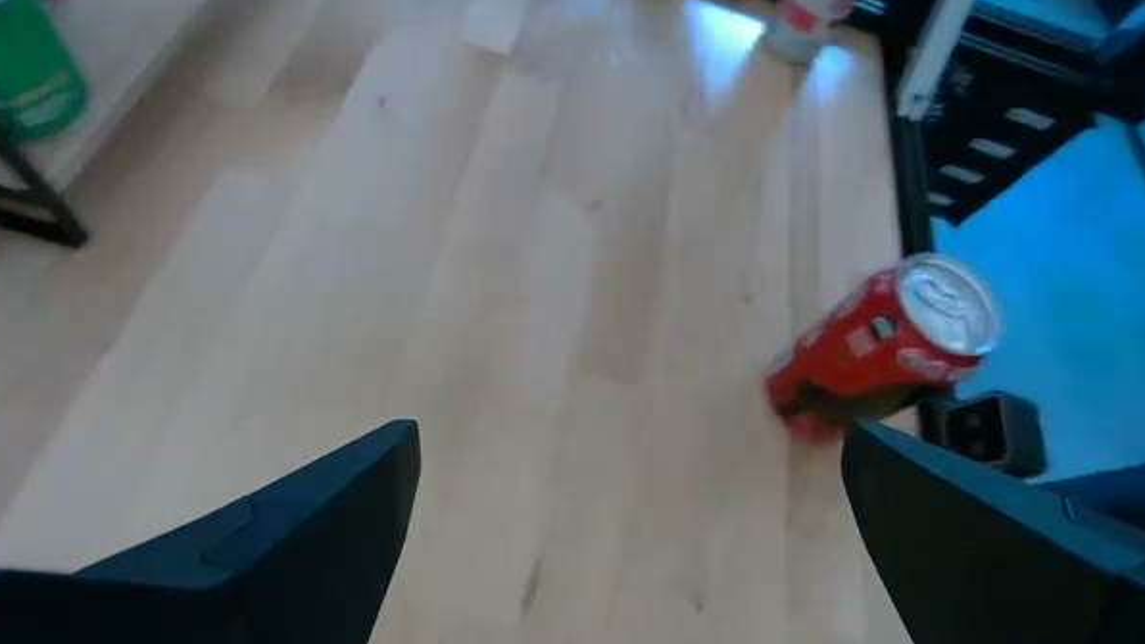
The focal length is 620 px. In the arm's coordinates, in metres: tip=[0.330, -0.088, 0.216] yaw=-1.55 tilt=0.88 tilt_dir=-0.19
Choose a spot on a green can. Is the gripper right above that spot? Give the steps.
Green can: pixel (8, 54)
Where the gripper would land: (476, 597)
Offset right in the image ≈ -0.225 m
Offset up in the image ≈ 0.199 m
Image right, in the arm's axes = (cos(yaw), sin(yaw)) = (cos(-1.55), sin(-1.55)) = (0.021, -1.000)
Image up, in the arm's axes = (-sin(yaw), cos(yaw)) = (1.000, 0.021)
Move = offset right × image right + offset up × image up = -0.225 × (0.021, -1.000) + 0.199 × (1.000, 0.021) = (0.194, 0.229) m
Target = tip + move = (0.330, -0.088) + (0.194, 0.229) = (0.524, 0.141) m
Length of the move = √(0.194² + 0.229²) = 0.300 m
Lined up (within 0.02 m)? 0.300 ≥ 0.02, so no
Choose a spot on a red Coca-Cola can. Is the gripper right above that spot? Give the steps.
Red Coca-Cola can: pixel (903, 339)
Where the gripper would land: (476, 597)
Offset right in the image ≈ 0.175 m
Offset up in the image ≈ 0.099 m
Image right, in the arm's axes = (cos(yaw), sin(yaw)) = (cos(-1.55), sin(-1.55)) = (0.021, -1.000)
Image up, in the arm's axes = (-sin(yaw), cos(yaw)) = (1.000, 0.021)
Move = offset right × image right + offset up × image up = 0.175 × (0.021, -1.000) + 0.099 × (1.000, 0.021) = (0.103, -0.173) m
Target = tip + move = (0.330, -0.088) + (0.103, -0.173) = (0.433, -0.261) m
Length of the move = √(0.103² + (-0.173)²) = 0.201 m
Lined up (within 0.02 m)? 0.201 ≥ 0.02, so no
